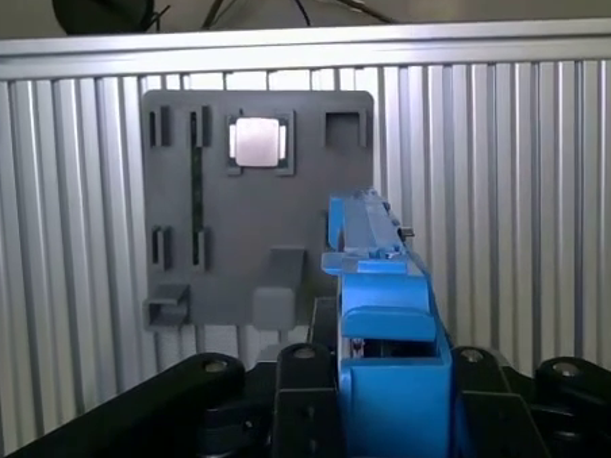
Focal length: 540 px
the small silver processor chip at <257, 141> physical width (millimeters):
46
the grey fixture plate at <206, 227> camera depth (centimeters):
48.3
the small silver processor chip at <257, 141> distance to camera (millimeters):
472
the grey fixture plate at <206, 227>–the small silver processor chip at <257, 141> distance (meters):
0.092
